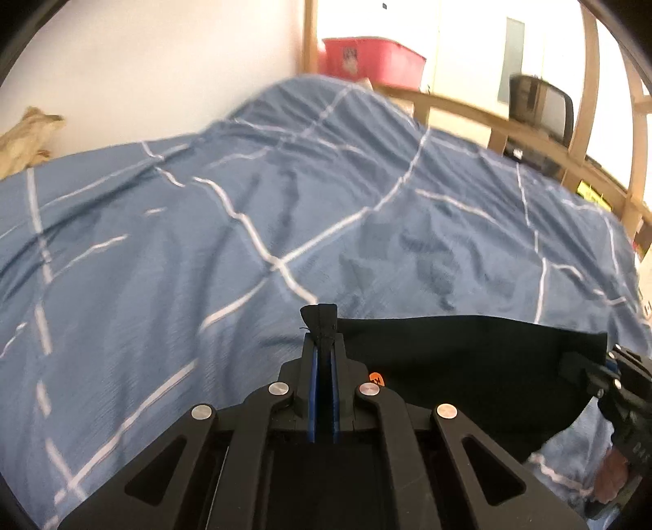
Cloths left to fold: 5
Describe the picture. A black gripper holds a dark piece of fabric over a blue bedspread with white lines, with a wooden frame and a red bin behind it.
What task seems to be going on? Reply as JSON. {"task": "handling a black cloth on a bed"}
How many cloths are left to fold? There are 5 cloths left to fold.
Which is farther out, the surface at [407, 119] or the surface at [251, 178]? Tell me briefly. I'd go with the surface at [407, 119].
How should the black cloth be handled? Pinch it gently by an edge and move it slowly so it doesn't bunch up or snag.
